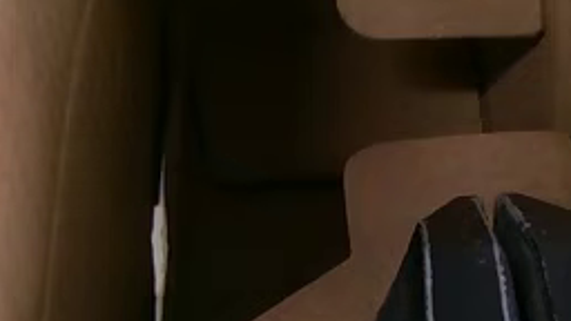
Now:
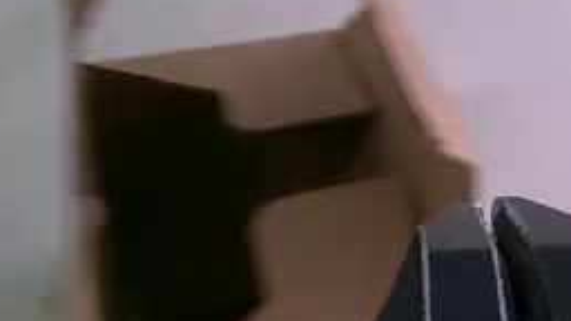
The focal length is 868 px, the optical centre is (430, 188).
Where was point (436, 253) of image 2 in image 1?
on the gripper
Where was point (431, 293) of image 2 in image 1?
on the gripper
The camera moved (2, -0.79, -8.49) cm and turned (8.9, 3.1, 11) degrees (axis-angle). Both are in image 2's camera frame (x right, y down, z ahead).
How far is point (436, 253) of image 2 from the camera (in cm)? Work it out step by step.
In image 1: it moves with the camera, so can't triangulate
Depth ~ 7.8 cm
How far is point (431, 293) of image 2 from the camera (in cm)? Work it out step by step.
In image 1: it moves with the camera, so can't triangulate
Depth ~ 7.3 cm
